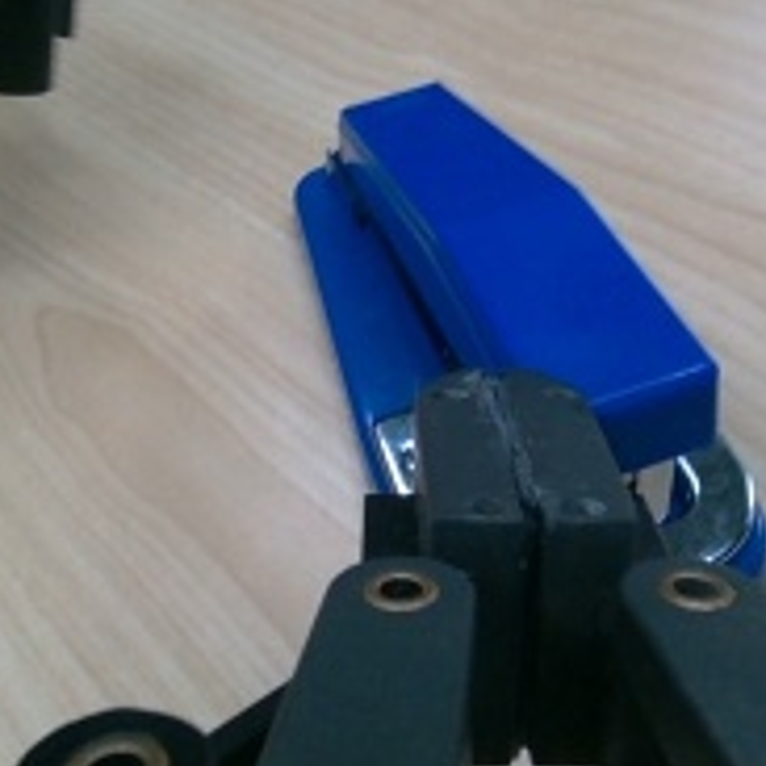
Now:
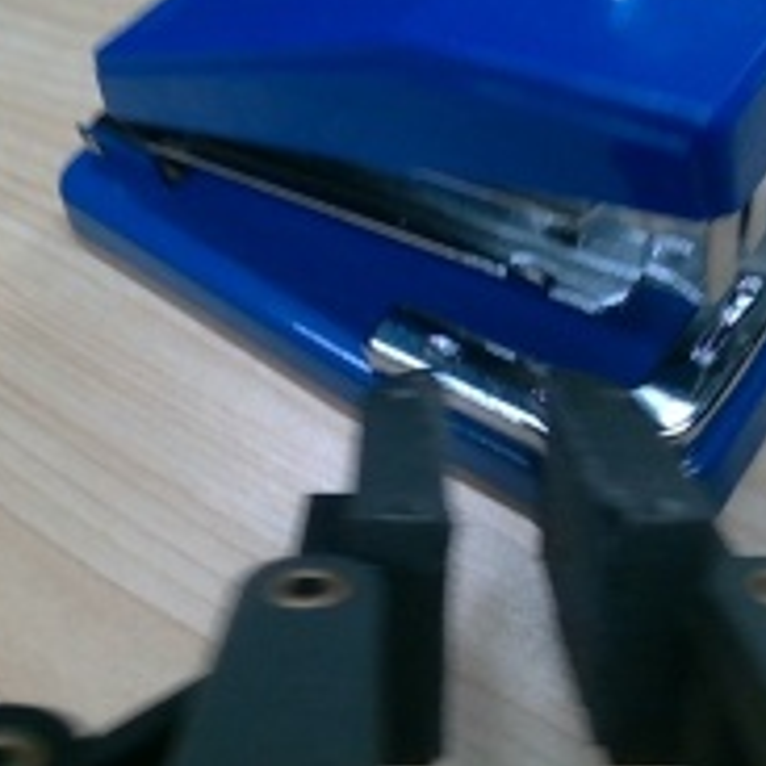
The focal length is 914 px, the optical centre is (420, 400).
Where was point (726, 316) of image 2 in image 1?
moved
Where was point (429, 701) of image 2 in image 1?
on the gripper
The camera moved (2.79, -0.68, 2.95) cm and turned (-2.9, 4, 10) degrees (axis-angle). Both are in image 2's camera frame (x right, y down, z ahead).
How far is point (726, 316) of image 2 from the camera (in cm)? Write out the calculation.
Same point in image 1: it moved, so can't triangulate
Estimated depth: about 11.3 cm
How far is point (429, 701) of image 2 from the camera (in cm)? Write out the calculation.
Same point in image 1: it moves with the camera, so can't triangulate
Estimated depth: about 7.7 cm
